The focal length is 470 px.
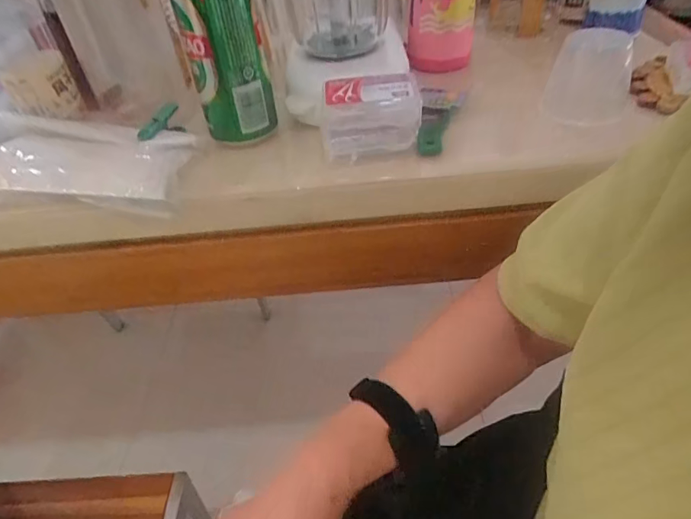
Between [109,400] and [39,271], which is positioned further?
[109,400]

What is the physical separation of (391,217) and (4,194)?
0.318m

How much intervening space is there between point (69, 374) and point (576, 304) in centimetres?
139.4

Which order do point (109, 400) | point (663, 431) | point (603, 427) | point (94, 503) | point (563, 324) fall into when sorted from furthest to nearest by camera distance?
point (109, 400), point (94, 503), point (563, 324), point (603, 427), point (663, 431)

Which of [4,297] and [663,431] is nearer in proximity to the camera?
[663,431]

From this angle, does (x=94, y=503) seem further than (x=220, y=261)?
Yes

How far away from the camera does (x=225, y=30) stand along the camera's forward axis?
0.363 metres

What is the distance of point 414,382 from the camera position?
13.87 inches

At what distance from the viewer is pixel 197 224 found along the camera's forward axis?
0.398 metres

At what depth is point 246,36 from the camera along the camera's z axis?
371mm

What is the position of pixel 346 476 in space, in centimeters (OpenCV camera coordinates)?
(0.1, 14.3, 31.2)

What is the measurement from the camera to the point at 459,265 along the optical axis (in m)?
0.445

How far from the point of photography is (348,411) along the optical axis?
1.136ft

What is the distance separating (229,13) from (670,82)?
1.254ft

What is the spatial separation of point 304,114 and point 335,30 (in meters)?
0.089

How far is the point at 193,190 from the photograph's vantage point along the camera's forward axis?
14.77 inches

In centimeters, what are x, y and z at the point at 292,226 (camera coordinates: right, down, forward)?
(-4.6, -2.9, 41.0)

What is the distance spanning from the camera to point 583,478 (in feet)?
0.799

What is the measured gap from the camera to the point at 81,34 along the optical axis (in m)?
0.427

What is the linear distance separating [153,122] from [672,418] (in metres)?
0.439

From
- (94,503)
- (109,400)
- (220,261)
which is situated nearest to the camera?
(220,261)

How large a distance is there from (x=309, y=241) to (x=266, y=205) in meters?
0.052

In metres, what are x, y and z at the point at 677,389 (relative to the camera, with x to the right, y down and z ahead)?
(0.145, 0.057, 0.207)
